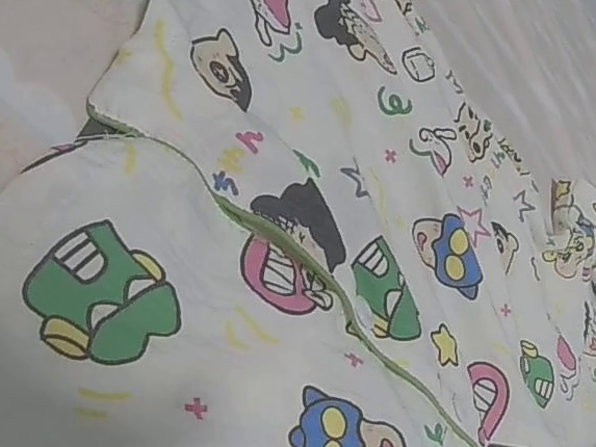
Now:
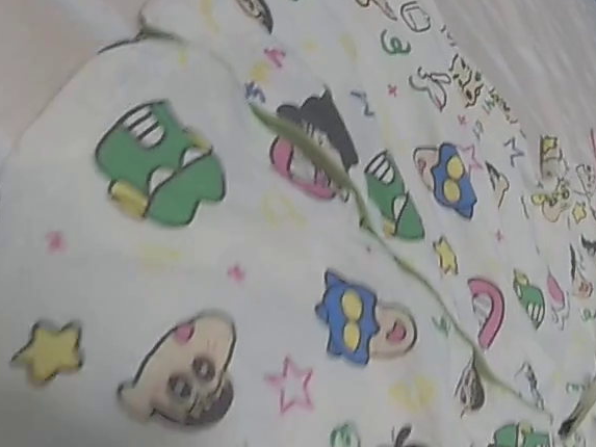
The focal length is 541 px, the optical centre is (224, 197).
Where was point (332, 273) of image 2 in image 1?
[311, 390]
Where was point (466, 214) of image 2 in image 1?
[470, 293]
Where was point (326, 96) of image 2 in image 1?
[309, 181]
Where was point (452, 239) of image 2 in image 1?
[453, 324]
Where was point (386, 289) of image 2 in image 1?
[373, 403]
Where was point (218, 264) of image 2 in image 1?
[174, 401]
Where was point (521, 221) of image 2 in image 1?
[531, 286]
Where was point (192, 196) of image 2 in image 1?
[141, 331]
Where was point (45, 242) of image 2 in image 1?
out of view
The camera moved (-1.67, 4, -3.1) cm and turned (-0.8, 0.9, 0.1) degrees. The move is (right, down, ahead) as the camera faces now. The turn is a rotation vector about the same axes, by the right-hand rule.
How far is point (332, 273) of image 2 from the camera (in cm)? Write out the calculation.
Same point in image 1: (311, 390)
Lens distortion: too large to triangulate
Estimated depth ≈ 24.0 cm
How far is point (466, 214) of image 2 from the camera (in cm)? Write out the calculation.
Same point in image 1: (470, 293)
Lens distortion: too large to triangulate
Estimated depth ≈ 33.3 cm
